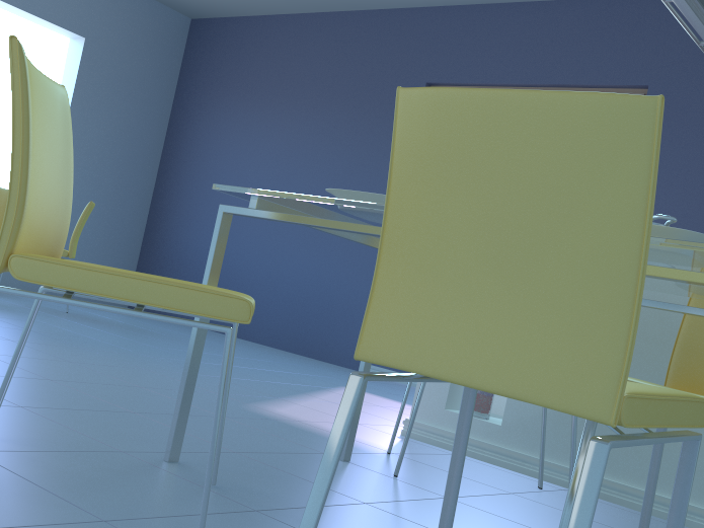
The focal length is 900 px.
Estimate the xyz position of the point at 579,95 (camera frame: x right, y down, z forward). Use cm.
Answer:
(26, -19, 105)

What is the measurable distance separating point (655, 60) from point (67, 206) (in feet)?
14.1

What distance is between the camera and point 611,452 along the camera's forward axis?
9.05 feet

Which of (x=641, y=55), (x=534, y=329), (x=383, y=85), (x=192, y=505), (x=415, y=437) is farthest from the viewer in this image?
(x=383, y=85)

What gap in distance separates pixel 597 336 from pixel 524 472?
1939mm

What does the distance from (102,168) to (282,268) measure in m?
1.75

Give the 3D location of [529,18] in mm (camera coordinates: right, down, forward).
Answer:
(1091, -1516, 5710)

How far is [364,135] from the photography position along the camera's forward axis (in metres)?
6.30

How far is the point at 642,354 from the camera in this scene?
276 centimetres

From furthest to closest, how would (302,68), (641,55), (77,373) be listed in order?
(302,68)
(641,55)
(77,373)

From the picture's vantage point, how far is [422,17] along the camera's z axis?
6.18 metres

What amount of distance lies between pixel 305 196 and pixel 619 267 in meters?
0.78

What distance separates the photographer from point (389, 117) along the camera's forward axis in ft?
20.4

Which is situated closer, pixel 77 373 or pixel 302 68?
pixel 77 373

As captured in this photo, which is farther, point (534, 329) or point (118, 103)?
point (118, 103)

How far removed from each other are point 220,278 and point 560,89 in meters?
2.87

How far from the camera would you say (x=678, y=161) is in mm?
5031

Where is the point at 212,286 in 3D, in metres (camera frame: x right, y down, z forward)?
(-0.27, 0.04, 1.70)

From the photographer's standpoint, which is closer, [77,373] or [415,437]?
[77,373]

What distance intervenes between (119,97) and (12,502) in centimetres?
616

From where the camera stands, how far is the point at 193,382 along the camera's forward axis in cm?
188

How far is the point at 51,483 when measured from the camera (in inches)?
58.0

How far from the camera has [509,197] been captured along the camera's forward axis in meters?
1.11
